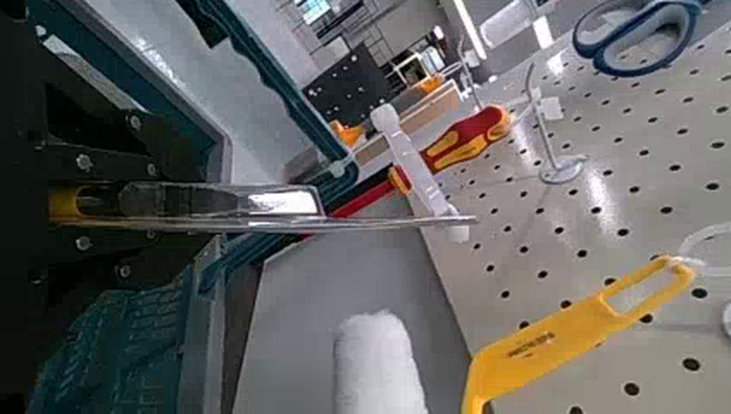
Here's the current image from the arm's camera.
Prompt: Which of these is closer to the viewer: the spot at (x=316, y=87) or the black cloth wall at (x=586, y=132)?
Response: No black cloth wall in this image.

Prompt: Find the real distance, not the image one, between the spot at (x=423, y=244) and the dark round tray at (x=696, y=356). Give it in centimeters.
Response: Not in this picture.

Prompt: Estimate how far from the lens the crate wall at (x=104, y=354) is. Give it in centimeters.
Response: 24.8 centimetres.

